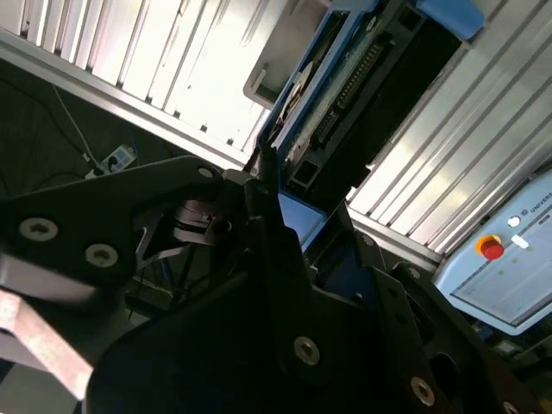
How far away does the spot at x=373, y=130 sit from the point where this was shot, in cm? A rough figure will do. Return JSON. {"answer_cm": 11}
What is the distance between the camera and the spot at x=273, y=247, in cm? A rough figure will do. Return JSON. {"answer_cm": 9}
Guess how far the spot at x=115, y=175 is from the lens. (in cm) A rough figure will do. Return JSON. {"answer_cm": 9}
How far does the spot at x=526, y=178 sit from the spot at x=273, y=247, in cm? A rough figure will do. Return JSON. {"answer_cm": 56}
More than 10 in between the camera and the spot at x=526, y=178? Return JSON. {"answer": true}
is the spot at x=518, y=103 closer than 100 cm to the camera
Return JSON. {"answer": true}
